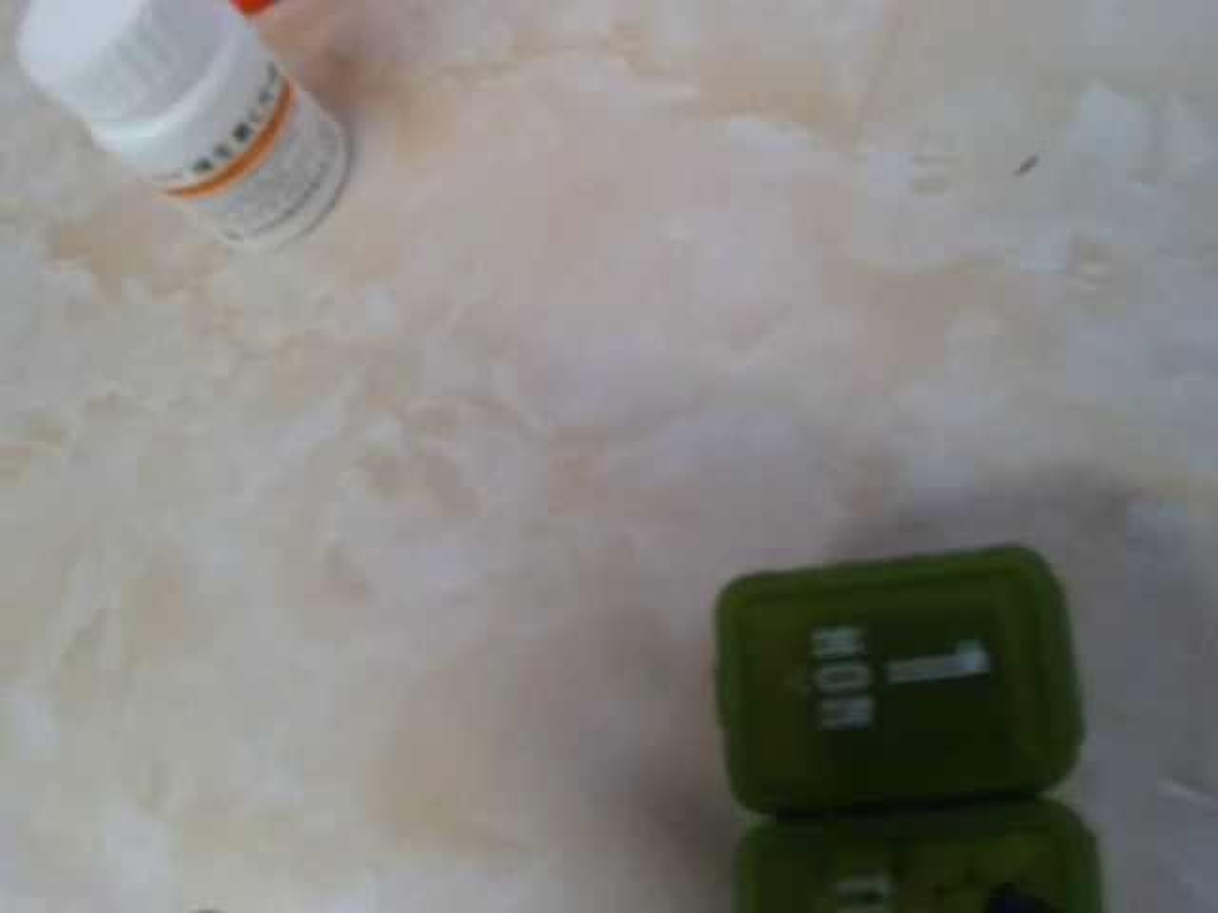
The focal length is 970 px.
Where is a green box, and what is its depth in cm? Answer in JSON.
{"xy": [889, 683], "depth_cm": 10.6}
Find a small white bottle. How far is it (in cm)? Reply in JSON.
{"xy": [176, 84], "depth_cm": 13.8}
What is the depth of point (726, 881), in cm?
12.7
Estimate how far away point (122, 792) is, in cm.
15.7
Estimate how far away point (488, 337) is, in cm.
16.2
